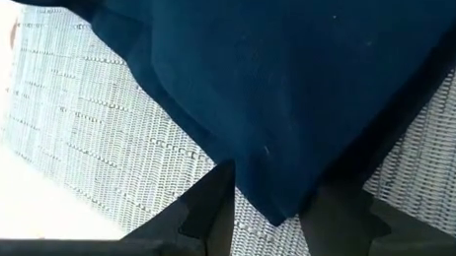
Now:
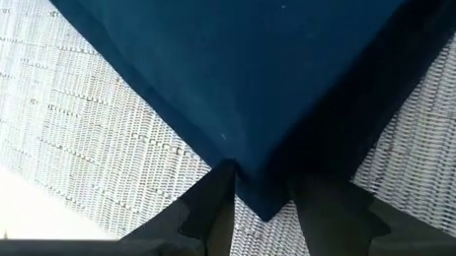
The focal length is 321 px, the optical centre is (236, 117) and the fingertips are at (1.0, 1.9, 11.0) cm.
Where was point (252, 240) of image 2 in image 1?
[264, 244]
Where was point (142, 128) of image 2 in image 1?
[160, 133]
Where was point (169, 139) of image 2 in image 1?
[184, 144]
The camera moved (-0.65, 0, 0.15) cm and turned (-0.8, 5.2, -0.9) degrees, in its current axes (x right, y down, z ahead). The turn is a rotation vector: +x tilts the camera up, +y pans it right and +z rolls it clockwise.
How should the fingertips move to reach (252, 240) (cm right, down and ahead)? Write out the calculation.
Match in image 1: (264, 244)
Lens distortion: small
Corrected for the turn = (264, 244) rotated by (0.8, -5.2, 0.9) degrees = (233, 239)
Disparity in x = 233 - 252 = -19 px
Pixels from centre = 233 - 236 = -3 px
Depth = (focal length × move right - pixels from centre × move ahead) / disparity = (321 × (-0.65) - (-3) × 0.15) / (-19) = (-208.65 - (-0.45)) / (-19) = -208.2 / (-19) = 11.0 cm
Right of the camera = (x - centre x) × depth / focal length = (252 - 236) × 11.0 / 321 = 0.5 cm
Down from the camera = (y - centre y) × depth / focal length = (240 - 117) × 11.0 / 321 = 4.2 cm
From the fingertips = (right, down, depth) - fingertips = (0.5, 4.2, 11.0) - (1.0, 1.9, 11.0) = (-0.5, 2.3, 0.0) cm
Between the fingers? no
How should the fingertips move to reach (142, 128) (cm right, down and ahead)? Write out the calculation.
Match in image 1: (160, 133)
Lens distortion: small
Corrected for the turn = (160, 133) rotated by (0.8, -5.2, 0.9) degrees = (128, 127)
Disparity in x = 128 - 142 = -14 px
Pixels from centre = 128 - 236 = -108 px
Depth = (focal length × move right - pixels from centre × move ahead) / disparity = (321 × (-0.65) - (-108) × 0.15) / (-14) = (-208.65 - (-16.2)) / (-14) = -192.45 / (-14) = 13.7 cm
Right of the camera = (x - centre x) × depth / focal length = (142 - 236) × 13.7 / 321 = -4.0 cm
Down from the camera = (y - centre y) × depth / focal length = (128 - 117) × 13.7 / 321 = 0.5 cm
From the fingertips = (right, down, depth) - fingertips = (-4.0, 0.5, 13.7) - (1.0, 1.9, 11.0) = (-5.0, -1.4, 2.7) cm
Between the fingers? no
